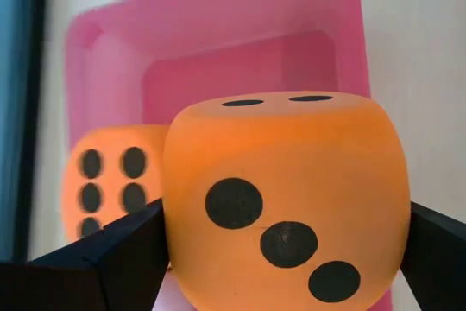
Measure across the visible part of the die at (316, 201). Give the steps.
Real size ≈ 7.1 cm
Opposite edges: (163, 201), (409, 201)
Size in pixels = 409 − 163 = 246 px
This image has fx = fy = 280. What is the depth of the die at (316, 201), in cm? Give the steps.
Distance = focal length × real size / size in pixels = 280 × 7.1 / 246 = 8.1 cm
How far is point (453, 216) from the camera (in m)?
0.193
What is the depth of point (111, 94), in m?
0.261
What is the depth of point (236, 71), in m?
0.236
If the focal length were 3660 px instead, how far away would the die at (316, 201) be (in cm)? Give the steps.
Distance = focal length × real size / size in pixels = 3660 × 7.1 / 246 = 105.6 cm
